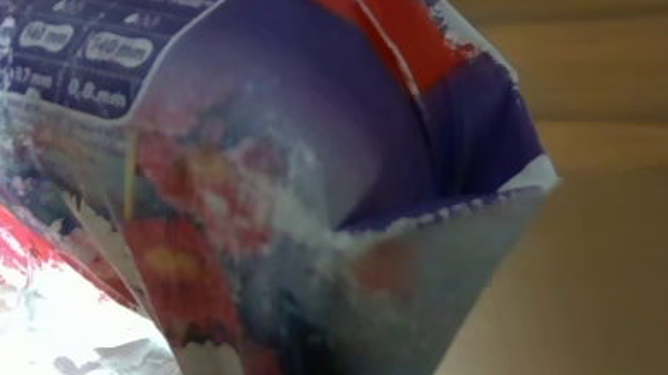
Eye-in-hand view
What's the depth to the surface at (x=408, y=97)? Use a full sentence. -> The distance from the camera to the surface at (x=408, y=97) is 7.3 cm.
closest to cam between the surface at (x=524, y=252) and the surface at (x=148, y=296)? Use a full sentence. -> Measured from the camera, the closer of the surface at (x=524, y=252) and the surface at (x=148, y=296) is the surface at (x=148, y=296).
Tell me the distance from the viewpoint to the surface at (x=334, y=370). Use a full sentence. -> Seen from the camera, the surface at (x=334, y=370) lies at a depth of 6.4 cm.
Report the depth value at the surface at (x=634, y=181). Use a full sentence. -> Looking through the camera, the surface at (x=634, y=181) is about 16.6 cm away.
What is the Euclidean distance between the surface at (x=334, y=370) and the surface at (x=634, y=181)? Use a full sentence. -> A straight line from the surface at (x=334, y=370) to the surface at (x=634, y=181) would be 13.3 cm long.
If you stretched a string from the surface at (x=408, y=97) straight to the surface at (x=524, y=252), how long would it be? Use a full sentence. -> The distance of the surface at (x=408, y=97) from the surface at (x=524, y=252) is about 11.7 cm.
